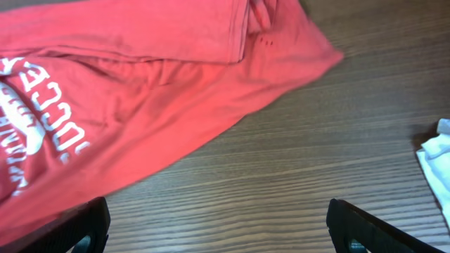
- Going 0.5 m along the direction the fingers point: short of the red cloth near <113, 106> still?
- No.
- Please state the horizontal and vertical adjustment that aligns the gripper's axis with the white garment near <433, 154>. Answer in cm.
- Right 22 cm / down 6 cm.
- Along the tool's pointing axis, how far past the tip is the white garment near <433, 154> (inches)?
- 5 in.
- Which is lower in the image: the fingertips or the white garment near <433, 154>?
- The fingertips.
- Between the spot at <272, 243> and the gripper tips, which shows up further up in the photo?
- The gripper tips.
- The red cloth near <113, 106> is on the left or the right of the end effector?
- Left.
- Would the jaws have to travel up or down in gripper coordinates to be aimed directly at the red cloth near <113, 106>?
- Down.
